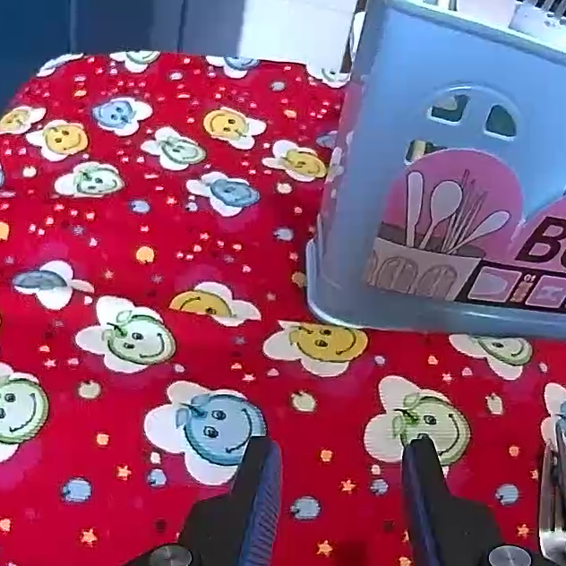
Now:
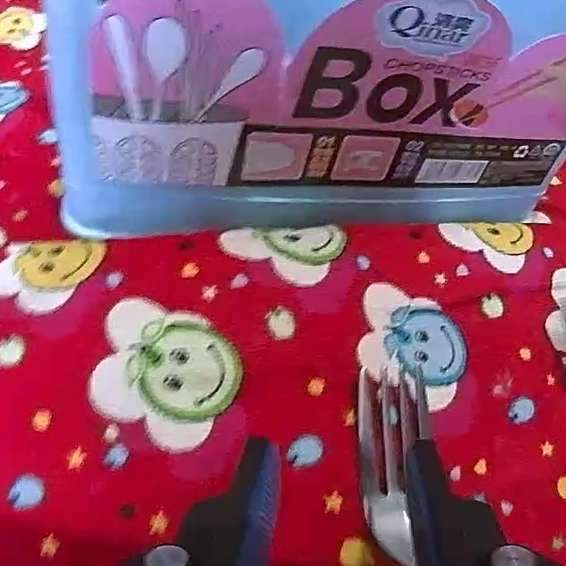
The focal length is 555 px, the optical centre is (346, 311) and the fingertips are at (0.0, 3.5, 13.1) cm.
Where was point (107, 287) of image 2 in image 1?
[375, 365]
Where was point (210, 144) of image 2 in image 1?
[454, 270]
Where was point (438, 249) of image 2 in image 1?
out of view
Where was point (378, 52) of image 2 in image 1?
out of view
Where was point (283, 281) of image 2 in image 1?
[495, 375]
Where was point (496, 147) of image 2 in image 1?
out of view
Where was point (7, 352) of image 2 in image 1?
[302, 403]
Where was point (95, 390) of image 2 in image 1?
[368, 438]
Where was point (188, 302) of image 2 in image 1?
[434, 382]
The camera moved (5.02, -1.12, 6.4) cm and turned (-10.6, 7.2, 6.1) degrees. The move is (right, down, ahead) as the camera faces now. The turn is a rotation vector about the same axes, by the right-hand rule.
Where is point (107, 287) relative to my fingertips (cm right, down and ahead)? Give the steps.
In image 1: (375, 365)
Lens distortion: too large to triangulate
Estimated depth ≈ 14.3 cm
Right of the camera ≈ -6.6 cm
Down from the camera ≈ -0.6 cm
From the fingertips = (right, down, depth) - fingertips = (-6.6, -0.6, 14.3) - (0.0, 3.5, 13.1) = (-6.6, -4.1, 1.2) cm
Would closing now pinch that exact spot? no
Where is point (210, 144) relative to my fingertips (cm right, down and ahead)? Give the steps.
In image 1: (454, 270)
Lens distortion: large, but it has little effect on this depth
Corrected for the turn = (454, 270) rotated by (10.6, -7.2, -6.1) degrees = (375, 158)
Parallax in x = 375 - 210 = 165 px
Pixels from centre = 375 - 346 = 29 px
Depth = (focal length * move right - pixels from centre * move ahead) / parallax = (555 * 5.02 - 29 * 6.4) / 165 = (2786.1 - 185.6) / 165 = 2600.5 / 165 = 15.8 cm
Right of the camera ≈ -4.1 cm
Down from the camera ≈ -5.0 cm
From the fingertips = (right, down, depth) - fingertips = (-4.1, -5.0, 15.8) - (0.0, 3.5, 13.1) = (-4.1, -8.5, 2.7) cm
Would closing now pinch that exact spot? no
